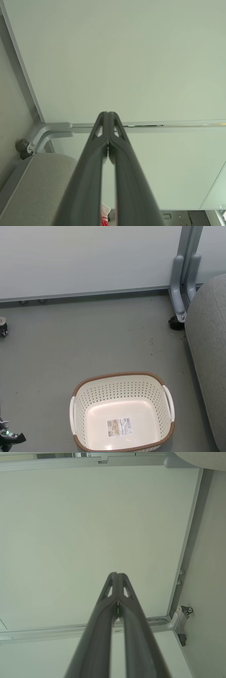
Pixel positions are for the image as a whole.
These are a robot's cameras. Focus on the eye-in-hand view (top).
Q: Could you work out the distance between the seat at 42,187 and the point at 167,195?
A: roughly 113.7 cm
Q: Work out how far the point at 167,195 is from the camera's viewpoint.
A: I'd say 136.3 cm.
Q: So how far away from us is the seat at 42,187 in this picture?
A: The depth is 58.9 cm.
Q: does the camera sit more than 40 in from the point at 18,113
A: No.
